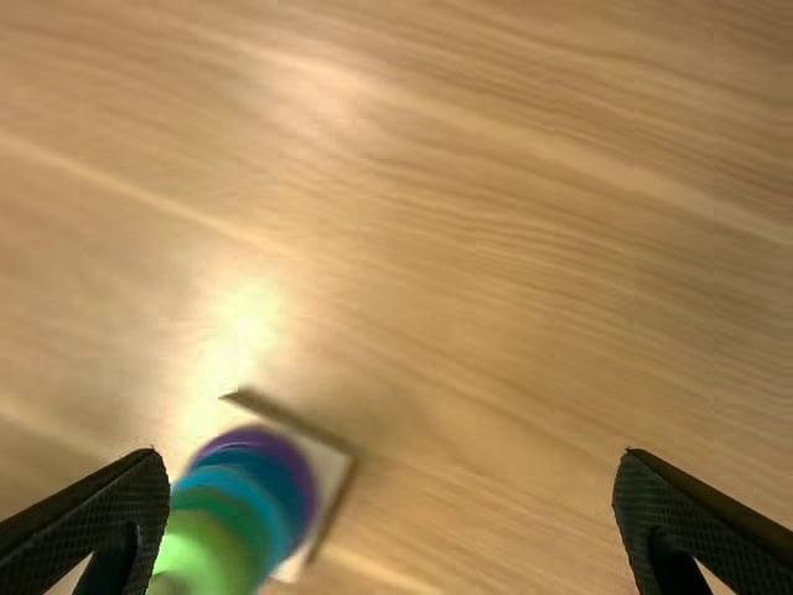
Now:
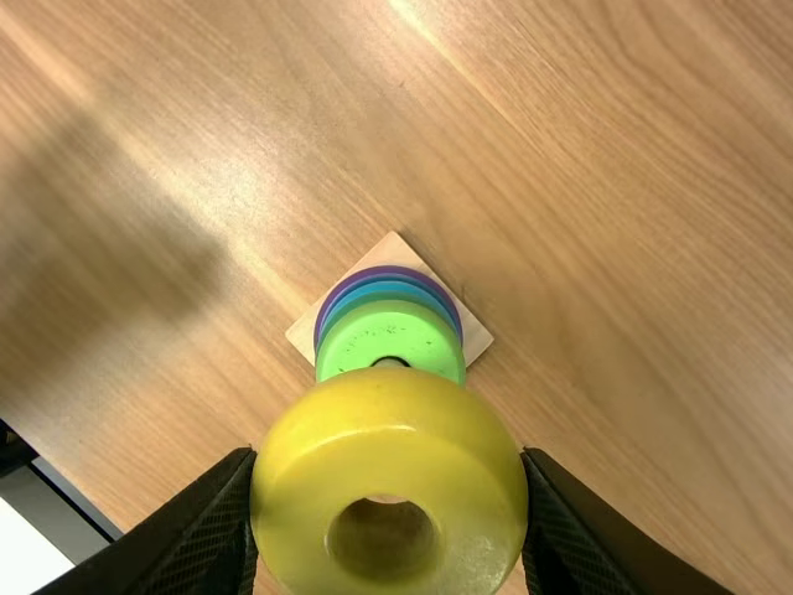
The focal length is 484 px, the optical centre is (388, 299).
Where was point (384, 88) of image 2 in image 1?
[175, 274]
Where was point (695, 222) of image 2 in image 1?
[494, 270]
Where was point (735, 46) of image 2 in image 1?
[454, 106]
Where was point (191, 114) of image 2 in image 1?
[34, 361]
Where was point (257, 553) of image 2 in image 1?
on the gripper
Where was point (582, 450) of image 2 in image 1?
[490, 521]
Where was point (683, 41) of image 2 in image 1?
[407, 122]
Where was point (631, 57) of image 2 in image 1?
[368, 155]
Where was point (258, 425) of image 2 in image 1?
out of view
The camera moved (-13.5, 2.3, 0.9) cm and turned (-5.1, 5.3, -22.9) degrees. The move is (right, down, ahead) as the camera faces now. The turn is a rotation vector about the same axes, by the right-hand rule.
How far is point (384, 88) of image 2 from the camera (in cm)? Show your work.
In image 1: (175, 274)
Lens distortion: small
With the camera's turn undone = (175, 274) rotated by (5.1, -5.3, 22.9) degrees = (154, 134)
Disparity in x = 154 - 384 = -230 px
Pixels from centre = 154 - 388 = -234 px
Depth = (focal length * move right - pixels from centre * move ahead) / disparity = (484 * (-13.5) - (-234) * 0.9) / (-230) = (-6534 - (-210.6)) / (-230) = -6323.4 / (-230) = 27.5 cm
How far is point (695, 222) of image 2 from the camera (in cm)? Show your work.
In image 1: (494, 270)
Lens distortion: small
With the camera's turn undone = (494, 270) rotated by (5.1, -5.3, 22.9) degrees = (461, 263)
Disparity in x = 461 - 695 = -234 px
Pixels from centre = 461 - 388 = 73 px
Depth = (focal length * move right - pixels from centre * move ahead) / disparity = (484 * (-13.5) - 73 * 0.9) / (-234) = (-6534 - 65.7) / (-234) = -6599.7 / (-234) = 28.2 cm
